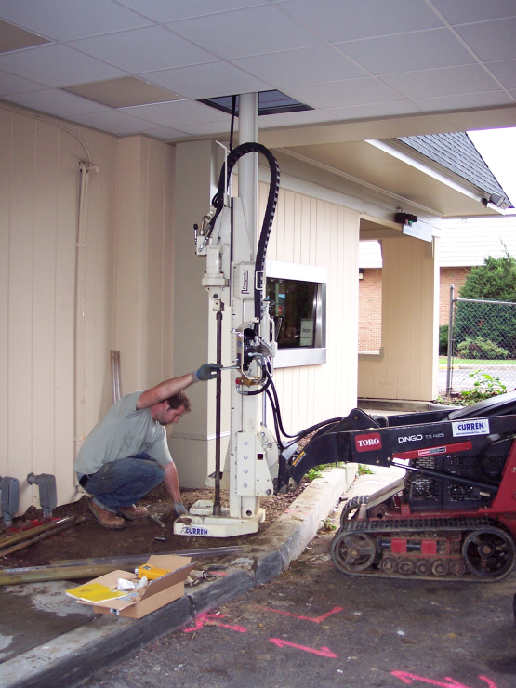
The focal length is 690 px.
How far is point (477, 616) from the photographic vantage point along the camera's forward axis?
15.0ft

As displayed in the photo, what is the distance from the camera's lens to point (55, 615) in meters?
4.04

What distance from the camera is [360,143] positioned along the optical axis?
802cm

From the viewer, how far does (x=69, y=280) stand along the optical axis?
6640 millimetres

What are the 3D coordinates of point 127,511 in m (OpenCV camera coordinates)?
(-1.17, 1.50, 6.20)

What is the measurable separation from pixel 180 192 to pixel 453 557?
15.0 ft

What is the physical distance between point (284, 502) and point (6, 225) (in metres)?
3.71

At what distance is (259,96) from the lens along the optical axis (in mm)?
6093

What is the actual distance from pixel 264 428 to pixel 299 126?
10.0ft

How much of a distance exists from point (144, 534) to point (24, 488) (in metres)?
1.25

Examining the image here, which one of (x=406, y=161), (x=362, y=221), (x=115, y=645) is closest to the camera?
(x=115, y=645)

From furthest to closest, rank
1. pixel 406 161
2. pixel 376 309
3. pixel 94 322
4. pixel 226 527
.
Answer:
pixel 376 309 > pixel 406 161 > pixel 94 322 > pixel 226 527

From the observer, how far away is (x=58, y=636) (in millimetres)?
3717

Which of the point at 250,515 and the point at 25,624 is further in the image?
the point at 250,515

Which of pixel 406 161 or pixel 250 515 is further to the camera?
pixel 406 161

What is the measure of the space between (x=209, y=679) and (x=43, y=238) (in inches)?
165

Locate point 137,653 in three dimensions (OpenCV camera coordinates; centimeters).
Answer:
(-67, 172, 384)

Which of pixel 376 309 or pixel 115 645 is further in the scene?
pixel 376 309

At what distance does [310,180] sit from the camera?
9307 millimetres

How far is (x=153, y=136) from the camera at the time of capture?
7.23m

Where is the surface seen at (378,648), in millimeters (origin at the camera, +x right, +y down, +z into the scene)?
(712, 1793, 4075)

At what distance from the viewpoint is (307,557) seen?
19.0ft

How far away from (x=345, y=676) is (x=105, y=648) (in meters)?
1.29
